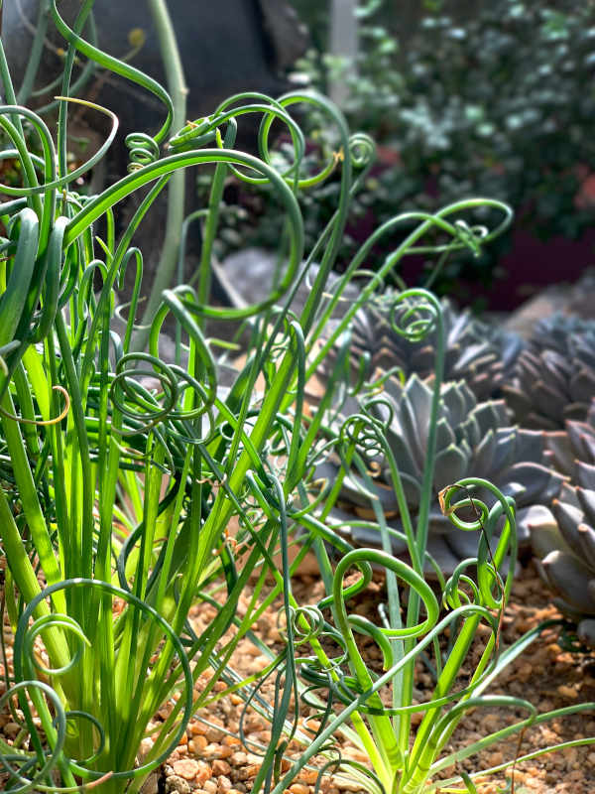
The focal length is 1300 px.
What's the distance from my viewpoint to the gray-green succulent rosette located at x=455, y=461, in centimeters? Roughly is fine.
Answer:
Roughly 105 cm.
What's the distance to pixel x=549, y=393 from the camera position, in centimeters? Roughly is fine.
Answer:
Roughly 133 cm from the viewpoint.
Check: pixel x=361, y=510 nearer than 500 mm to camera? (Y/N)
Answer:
N
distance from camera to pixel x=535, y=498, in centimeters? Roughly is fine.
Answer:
It's roughly 111 cm from the lens.
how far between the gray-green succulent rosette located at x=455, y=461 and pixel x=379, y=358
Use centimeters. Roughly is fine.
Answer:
Straight line: 25 cm.
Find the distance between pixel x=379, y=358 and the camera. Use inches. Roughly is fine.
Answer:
Depth: 50 in.
